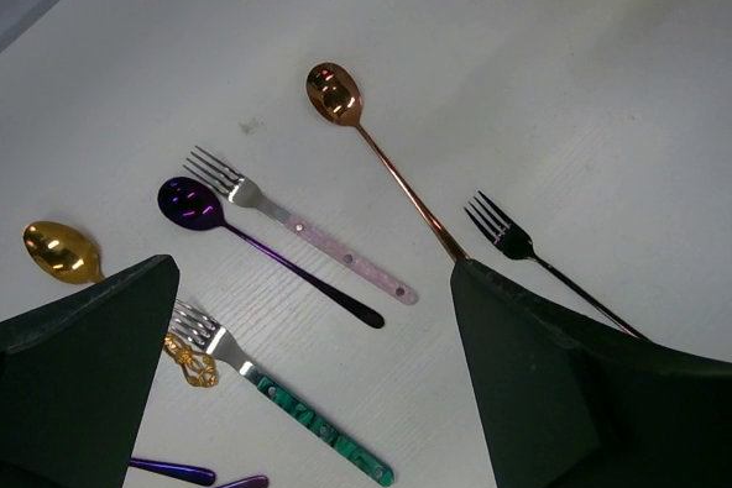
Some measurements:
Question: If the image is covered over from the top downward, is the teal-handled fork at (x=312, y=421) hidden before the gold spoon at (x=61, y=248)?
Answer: No.

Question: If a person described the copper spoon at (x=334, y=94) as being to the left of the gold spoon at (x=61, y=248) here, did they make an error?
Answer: Yes.

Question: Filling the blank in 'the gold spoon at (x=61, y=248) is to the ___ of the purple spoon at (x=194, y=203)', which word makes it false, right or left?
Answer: Right.

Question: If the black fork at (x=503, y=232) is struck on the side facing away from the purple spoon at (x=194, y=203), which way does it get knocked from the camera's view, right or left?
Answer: Left.

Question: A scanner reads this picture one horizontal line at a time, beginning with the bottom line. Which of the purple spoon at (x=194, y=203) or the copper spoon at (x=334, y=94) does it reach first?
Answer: The purple spoon.

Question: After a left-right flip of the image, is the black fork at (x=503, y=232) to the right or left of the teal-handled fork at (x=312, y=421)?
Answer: Left.

